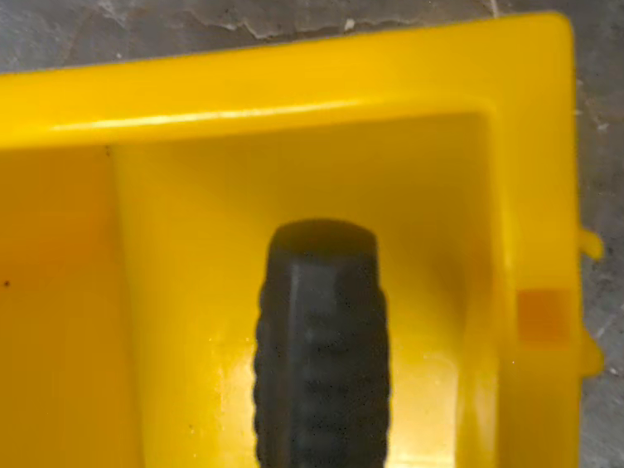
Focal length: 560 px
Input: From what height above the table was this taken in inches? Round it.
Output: about 6 inches
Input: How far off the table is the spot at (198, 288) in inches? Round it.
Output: about 0 inches
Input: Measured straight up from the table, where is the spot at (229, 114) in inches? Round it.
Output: about 3 inches
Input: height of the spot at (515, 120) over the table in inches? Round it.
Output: about 3 inches
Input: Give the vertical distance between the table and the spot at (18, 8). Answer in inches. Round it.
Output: about 0 inches
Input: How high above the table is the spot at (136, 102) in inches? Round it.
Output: about 3 inches
